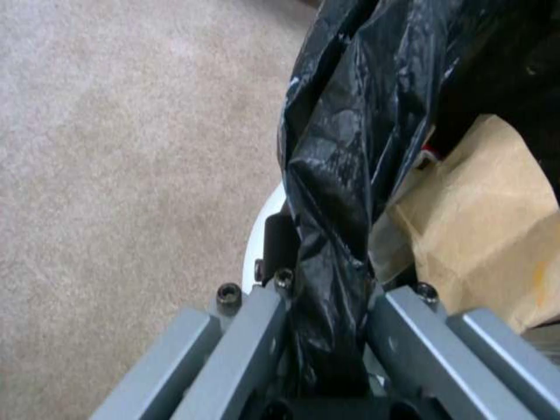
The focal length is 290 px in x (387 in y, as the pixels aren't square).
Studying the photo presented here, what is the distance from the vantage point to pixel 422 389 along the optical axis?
0.270 ft

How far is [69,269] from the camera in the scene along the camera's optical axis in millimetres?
433

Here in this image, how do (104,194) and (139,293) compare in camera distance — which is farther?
(104,194)

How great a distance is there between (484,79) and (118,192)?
0.535 m

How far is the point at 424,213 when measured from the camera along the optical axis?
140 millimetres

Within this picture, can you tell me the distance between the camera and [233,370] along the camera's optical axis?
0.074m

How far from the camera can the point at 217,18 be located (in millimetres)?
806

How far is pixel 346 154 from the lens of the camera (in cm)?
9.5

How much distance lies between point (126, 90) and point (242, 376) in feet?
2.194

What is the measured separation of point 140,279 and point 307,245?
0.432m

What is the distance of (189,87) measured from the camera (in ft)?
2.179

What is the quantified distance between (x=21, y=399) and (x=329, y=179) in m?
0.468

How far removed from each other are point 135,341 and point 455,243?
16.94 inches

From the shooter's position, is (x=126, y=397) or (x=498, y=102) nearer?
(x=126, y=397)

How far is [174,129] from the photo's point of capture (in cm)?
60.1

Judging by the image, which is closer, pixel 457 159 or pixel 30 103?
pixel 457 159

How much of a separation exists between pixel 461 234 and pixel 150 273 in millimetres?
448

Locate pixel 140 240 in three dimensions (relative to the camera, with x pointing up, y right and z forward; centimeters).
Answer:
(-3.8, -23.6, 48.1)

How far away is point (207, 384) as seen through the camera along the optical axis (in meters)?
0.070

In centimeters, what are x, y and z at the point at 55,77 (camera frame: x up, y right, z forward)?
(20.4, -46.1, 57.9)

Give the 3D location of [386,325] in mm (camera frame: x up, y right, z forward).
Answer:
(-30, 37, 97)

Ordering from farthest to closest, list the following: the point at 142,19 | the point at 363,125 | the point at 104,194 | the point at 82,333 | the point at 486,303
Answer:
the point at 142,19 > the point at 104,194 > the point at 82,333 > the point at 486,303 > the point at 363,125

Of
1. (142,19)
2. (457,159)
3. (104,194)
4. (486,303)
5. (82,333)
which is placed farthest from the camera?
(142,19)
